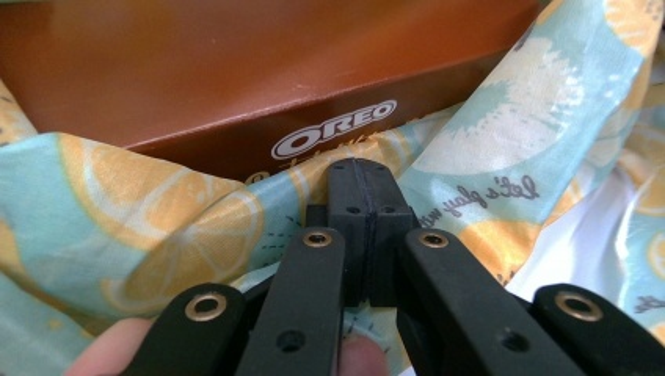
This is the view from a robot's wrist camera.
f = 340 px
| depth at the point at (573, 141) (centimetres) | 12.6 |
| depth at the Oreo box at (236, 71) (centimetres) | 12.3 |
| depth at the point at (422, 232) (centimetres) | 7.6 |
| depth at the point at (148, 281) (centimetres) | 8.8 |
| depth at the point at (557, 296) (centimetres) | 6.1 |
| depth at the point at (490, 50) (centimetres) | 14.8 |
